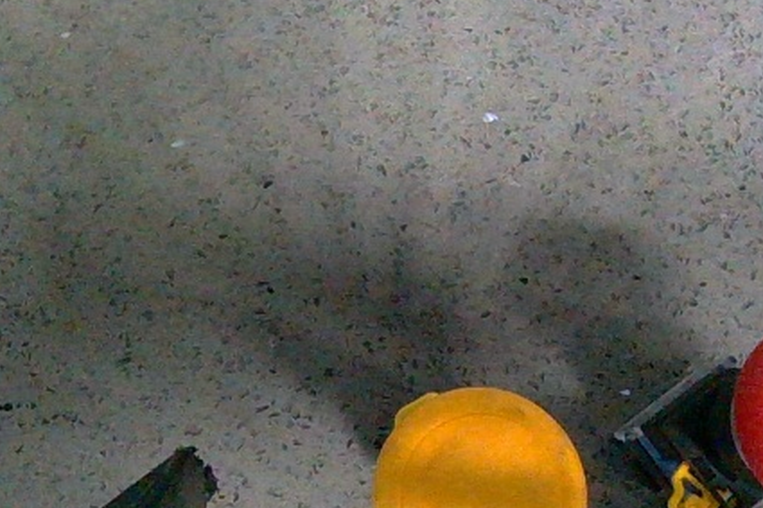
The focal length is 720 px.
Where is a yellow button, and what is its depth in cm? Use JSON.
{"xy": [480, 481], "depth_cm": 12.6}
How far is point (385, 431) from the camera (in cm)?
20.3
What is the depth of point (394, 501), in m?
0.126
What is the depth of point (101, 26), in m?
0.237
